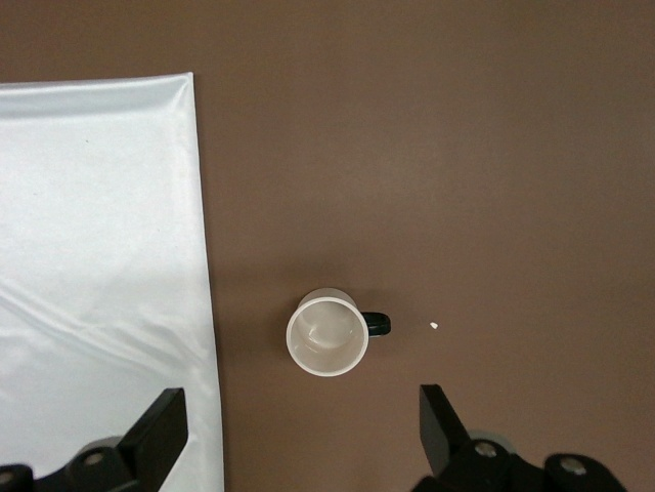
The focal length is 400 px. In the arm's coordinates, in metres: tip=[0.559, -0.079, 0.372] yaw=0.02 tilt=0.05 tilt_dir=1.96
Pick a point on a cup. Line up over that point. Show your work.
Cup: at (329, 332)
Spot straight below the gripper: (324, 272)
Gap right in the image ≈ 0.004 m
Gap up in the image ≈ -0.082 m
Image right, in the arm's axes = (cos(yaw), sin(yaw)) = (cos(0.02), sin(0.02)) = (1.000, 0.020)
Image up, in the arm's axes = (-sin(yaw), cos(yaw)) = (-0.020, 1.000)
Move = gap right × image right + gap up × image up = 0.004 × (1.000, 0.020) + (-0.082) × (-0.020, 1.000) = (0.006, -0.082) m
Target = tip + move = (0.559, -0.079) + (0.006, -0.082) = (0.565, -0.161) m
Length of the move = √(0.006² + (-0.082)²) = 0.082 m
Lined up to begin with (within 0.02 m)? 0.082 ≥ 0.02, so no
